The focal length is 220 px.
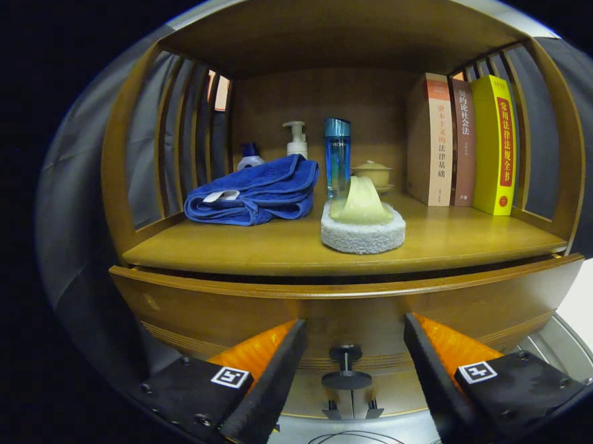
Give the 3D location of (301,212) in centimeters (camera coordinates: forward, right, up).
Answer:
(30.1, 0.6, 1.4)

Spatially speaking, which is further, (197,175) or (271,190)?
(197,175)

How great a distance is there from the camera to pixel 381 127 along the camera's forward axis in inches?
17.83

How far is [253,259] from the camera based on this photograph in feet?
0.636

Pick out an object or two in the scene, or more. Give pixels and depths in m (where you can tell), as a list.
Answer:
- countertop (465, 242): 0.171 m
- white sponge (363, 229): 0.173 m
- small lidded cup (372, 174)
- blue bottle (337, 155): 0.446 m
- white pump bottle (296, 139): 0.474 m
- folded blue towel (253, 196): 0.293 m

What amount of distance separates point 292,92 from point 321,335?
22.52 inches

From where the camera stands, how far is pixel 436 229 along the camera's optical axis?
0.214 meters

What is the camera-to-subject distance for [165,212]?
32.6 centimetres

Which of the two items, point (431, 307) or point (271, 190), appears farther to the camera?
point (271, 190)

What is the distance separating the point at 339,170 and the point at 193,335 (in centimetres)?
42.9

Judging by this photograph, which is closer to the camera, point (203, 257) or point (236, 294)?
point (236, 294)

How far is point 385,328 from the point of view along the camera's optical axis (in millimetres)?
123

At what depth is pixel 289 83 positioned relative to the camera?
18.08 inches

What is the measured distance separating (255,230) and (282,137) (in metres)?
0.341

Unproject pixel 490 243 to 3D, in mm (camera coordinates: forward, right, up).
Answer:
(159, 193, -22)

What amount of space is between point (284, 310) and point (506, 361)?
0.130m

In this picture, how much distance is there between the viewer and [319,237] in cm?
22.6

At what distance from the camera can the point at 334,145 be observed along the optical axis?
0.436m
